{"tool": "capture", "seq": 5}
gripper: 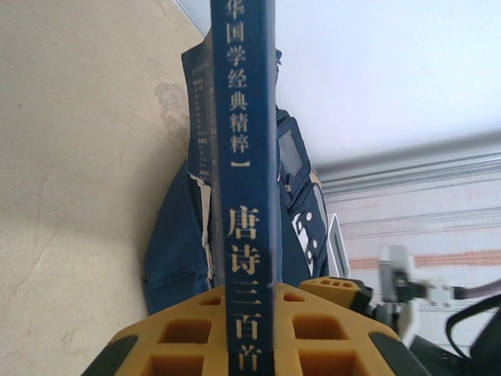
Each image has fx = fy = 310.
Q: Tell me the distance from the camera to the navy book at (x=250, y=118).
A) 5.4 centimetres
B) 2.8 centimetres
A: A) 5.4 centimetres
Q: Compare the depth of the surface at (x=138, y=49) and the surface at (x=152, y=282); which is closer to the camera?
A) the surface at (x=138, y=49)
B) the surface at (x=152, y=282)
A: B) the surface at (x=152, y=282)
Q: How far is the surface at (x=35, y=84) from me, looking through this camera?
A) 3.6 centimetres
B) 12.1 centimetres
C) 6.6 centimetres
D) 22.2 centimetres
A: D) 22.2 centimetres
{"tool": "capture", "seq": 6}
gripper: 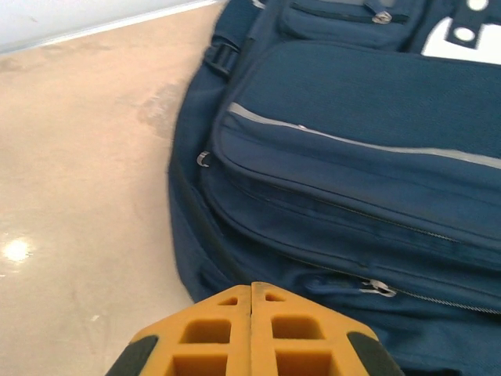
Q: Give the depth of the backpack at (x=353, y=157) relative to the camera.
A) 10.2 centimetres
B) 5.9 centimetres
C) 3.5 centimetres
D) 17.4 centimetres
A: D) 17.4 centimetres
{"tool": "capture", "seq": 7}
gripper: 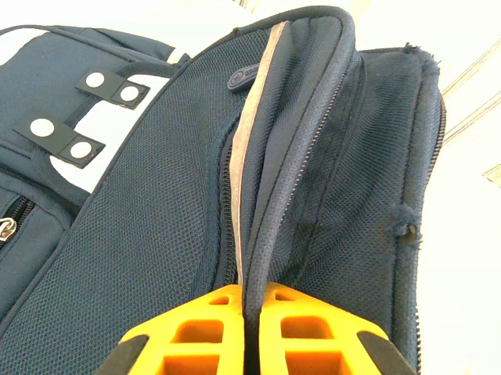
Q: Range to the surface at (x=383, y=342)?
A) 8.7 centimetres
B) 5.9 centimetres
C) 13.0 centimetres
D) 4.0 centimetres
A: B) 5.9 centimetres
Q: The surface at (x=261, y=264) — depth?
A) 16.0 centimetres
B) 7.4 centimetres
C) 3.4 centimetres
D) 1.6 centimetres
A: B) 7.4 centimetres
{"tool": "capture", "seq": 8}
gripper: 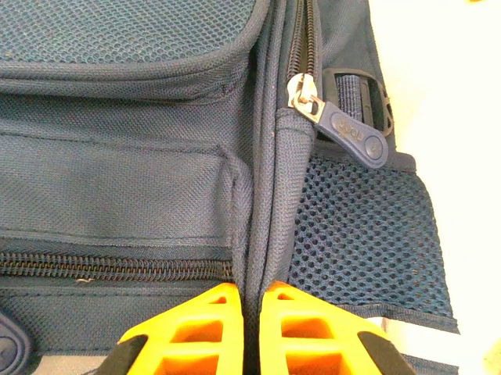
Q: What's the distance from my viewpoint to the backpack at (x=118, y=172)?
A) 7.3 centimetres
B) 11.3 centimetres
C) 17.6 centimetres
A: B) 11.3 centimetres
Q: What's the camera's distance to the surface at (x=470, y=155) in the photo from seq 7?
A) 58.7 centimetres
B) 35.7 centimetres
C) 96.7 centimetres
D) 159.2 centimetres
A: A) 58.7 centimetres
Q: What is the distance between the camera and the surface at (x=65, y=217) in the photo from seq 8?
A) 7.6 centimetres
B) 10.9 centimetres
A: B) 10.9 centimetres
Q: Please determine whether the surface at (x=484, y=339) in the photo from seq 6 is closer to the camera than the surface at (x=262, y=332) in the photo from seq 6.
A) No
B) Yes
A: A) No
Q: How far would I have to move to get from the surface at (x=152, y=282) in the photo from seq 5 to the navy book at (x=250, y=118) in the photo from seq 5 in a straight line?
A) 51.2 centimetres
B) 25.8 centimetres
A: B) 25.8 centimetres
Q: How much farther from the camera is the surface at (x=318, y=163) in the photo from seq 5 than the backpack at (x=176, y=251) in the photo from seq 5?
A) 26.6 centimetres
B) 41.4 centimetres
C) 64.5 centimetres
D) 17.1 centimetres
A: C) 64.5 centimetres
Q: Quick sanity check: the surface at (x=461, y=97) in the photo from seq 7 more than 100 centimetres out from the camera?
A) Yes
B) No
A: B) No
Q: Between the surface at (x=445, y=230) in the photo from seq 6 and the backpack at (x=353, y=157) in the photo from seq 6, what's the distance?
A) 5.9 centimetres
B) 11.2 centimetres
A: A) 5.9 centimetres
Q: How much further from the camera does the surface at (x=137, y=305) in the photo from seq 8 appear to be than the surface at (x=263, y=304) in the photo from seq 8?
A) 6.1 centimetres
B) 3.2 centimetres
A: B) 3.2 centimetres
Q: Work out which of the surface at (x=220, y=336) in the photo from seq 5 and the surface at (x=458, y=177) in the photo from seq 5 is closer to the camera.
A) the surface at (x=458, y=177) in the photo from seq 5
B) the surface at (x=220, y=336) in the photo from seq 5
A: B) the surface at (x=220, y=336) in the photo from seq 5
